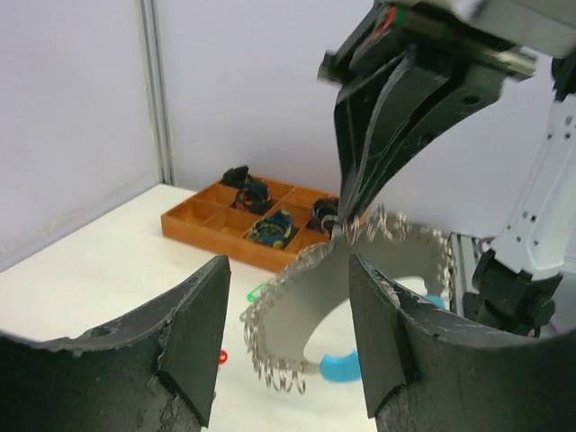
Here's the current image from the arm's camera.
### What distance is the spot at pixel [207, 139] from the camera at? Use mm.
872 millimetres, roughly.

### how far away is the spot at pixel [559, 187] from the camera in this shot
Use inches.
I'd say 14.1 inches.

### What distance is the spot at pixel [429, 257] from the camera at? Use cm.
Its depth is about 25.5 centimetres.

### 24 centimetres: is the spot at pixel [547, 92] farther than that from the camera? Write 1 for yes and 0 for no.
1

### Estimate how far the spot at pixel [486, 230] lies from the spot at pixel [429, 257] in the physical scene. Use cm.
It comes to 58.4 centimetres.

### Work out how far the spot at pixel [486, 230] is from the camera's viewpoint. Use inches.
Somewhere near 29.4 inches.

